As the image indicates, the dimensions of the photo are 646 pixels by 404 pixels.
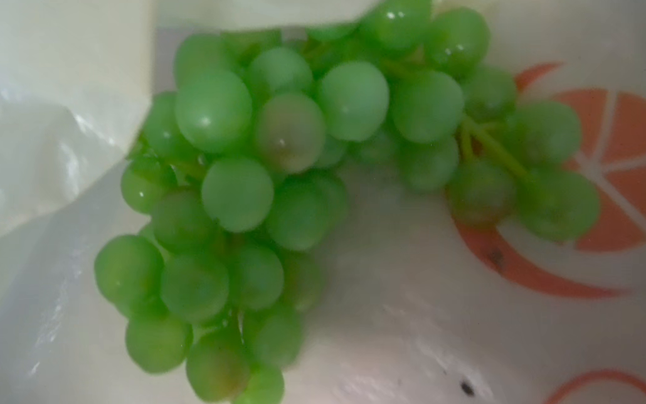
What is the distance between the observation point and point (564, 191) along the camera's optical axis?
0.137 meters

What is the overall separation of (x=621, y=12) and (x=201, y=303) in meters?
0.146

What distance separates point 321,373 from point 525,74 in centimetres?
11.1

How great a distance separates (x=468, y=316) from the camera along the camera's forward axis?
139 mm

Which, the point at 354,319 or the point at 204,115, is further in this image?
the point at 354,319

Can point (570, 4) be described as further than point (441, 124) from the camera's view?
Yes

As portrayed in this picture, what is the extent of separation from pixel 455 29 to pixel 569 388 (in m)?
0.102

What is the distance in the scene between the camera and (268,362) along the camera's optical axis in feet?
0.398

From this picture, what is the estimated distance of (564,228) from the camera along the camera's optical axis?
13.7 centimetres

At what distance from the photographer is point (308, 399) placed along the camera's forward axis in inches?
5.69

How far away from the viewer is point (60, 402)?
16.3cm

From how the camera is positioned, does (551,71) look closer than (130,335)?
No

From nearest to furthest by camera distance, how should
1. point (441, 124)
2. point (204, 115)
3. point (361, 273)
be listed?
point (204, 115) < point (441, 124) < point (361, 273)

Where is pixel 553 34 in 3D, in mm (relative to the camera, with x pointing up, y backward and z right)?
(48, -148, 69)

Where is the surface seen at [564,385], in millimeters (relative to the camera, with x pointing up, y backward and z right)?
(-48, -133, 65)

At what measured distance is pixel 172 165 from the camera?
0.118 meters

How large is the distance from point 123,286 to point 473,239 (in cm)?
10.5

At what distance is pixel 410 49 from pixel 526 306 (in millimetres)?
78

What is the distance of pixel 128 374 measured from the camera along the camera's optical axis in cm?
15.9

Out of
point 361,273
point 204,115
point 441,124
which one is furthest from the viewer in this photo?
point 361,273

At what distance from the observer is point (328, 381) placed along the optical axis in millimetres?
144

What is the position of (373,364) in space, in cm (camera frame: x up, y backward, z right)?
(-4.9, -14.2, 1.5)

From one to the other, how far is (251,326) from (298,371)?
3.7cm
